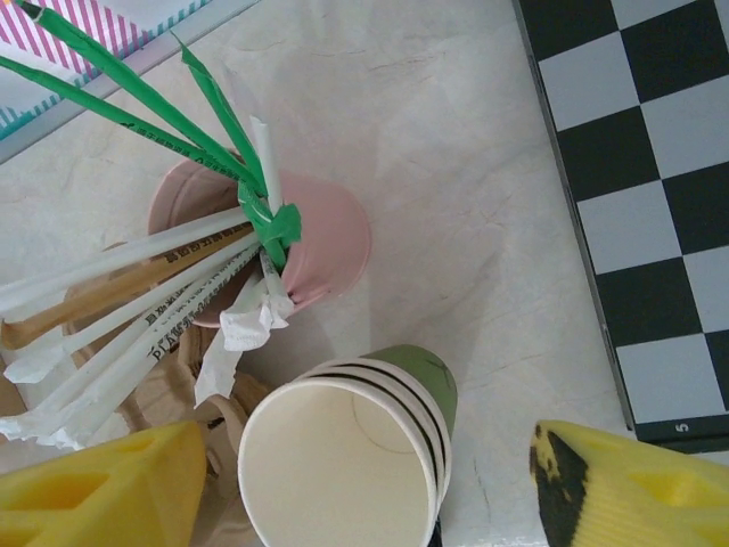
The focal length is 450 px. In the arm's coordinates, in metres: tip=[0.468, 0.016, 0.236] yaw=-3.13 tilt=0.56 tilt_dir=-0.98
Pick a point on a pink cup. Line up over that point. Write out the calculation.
Pink cup: pixel (327, 261)
Going straight down, the gripper lands at: (473, 327)
Offset right in the picture ≈ -0.075 m
Offset up in the picture ≈ 0.044 m
Picture right, in the arm's axes = (cos(yaw), sin(yaw)) = (cos(-3.13), sin(-3.13)) = (-1.000, -0.012)
Picture up, in the arm's axes = (-sin(yaw), cos(yaw)) = (0.012, -1.000)
Move = offset right × picture right + offset up × picture up = -0.075 × (-1.000, -0.012) + 0.044 × (0.012, -1.000) = (0.076, -0.043) m
Goal = tip + move = (0.468, 0.016) + (0.076, -0.043) = (0.544, -0.027) m
Distance to move = √(0.076² + (-0.043)²) = 0.087 m
Lined up before moving (within 0.02 m)? 0.087 ≥ 0.02, so no
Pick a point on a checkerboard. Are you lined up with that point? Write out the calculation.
Checkerboard: pixel (631, 73)
Going straight down, the gripper lands at: (473, 327)
Offset right in the picture ≈ 0.086 m
Offset up in the picture ≈ 0.137 m
Picture right, in the arm's axes = (cos(yaw), sin(yaw)) = (cos(-3.13), sin(-3.13)) = (-1.000, -0.012)
Picture up, in the arm's axes = (-sin(yaw), cos(yaw)) = (0.012, -1.000)
Move = offset right × picture right + offset up × picture up = 0.086 × (-1.000, -0.012) + 0.137 × (0.012, -1.000) = (-0.084, -0.138) m
Goal = tip + move = (0.468, 0.016) + (-0.084, -0.138) = (0.384, -0.122) m
Distance to move = √((-0.084)² + (-0.138)²) = 0.162 m
Lined up (within 0.02 m)? 0.162 ≥ 0.02, so no
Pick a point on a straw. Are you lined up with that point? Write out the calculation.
Straw: pixel (18, 293)
Going straight down, the gripper lands at: (473, 327)
Offset right in the picture ≈ -0.199 m
Offset up in the picture ≈ 0.028 m
Picture right, in the arm's axes = (cos(yaw), sin(yaw)) = (cos(-3.13), sin(-3.13)) = (-1.000, -0.012)
Picture up, in the arm's axes = (-sin(yaw), cos(yaw)) = (0.012, -1.000)
Move = offset right × picture right + offset up × picture up = -0.199 × (-1.000, -0.012) + 0.028 × (0.012, -1.000) = (0.199, -0.026) m
Goal = tip + move = (0.468, 0.016) + (0.199, -0.026) = (0.667, -0.010) m
Distance to move = √(0.199² + (-0.026)²) = 0.201 m
Lined up (within 0.02 m)? 0.201 ≥ 0.02, so no
